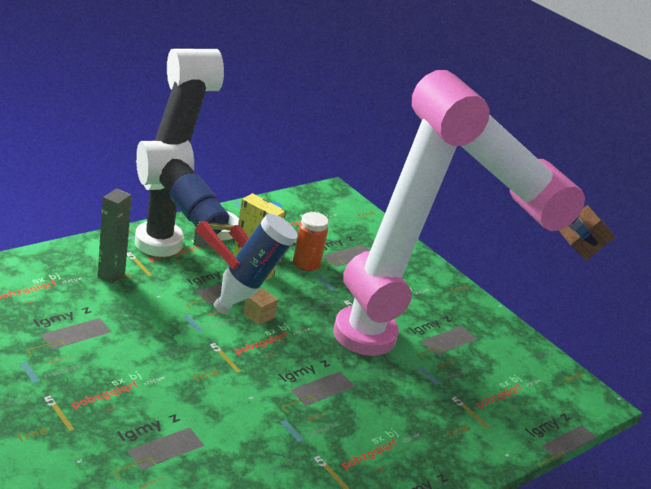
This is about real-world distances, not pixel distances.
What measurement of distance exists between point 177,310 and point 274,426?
0.375 meters

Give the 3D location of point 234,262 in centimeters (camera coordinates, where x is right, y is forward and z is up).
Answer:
(-15.5, 167.2, -3.1)

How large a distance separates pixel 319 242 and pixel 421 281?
0.269 metres

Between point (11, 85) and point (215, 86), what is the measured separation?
2.779 metres

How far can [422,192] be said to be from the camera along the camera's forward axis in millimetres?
1855

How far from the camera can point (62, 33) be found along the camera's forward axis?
4949 mm

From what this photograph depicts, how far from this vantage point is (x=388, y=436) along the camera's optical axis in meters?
1.823

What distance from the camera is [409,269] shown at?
91.30 inches

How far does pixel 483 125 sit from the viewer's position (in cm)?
179.9

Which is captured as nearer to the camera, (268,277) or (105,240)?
(105,240)

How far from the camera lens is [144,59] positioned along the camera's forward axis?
486.8cm

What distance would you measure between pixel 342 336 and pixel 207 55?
2.046 feet

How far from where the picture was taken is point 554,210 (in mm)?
1906

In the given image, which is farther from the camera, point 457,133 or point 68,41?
point 68,41

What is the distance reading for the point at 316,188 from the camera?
2567 mm

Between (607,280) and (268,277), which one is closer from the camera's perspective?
(268,277)

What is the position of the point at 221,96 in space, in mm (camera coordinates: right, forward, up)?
(-493, 4661, 702)
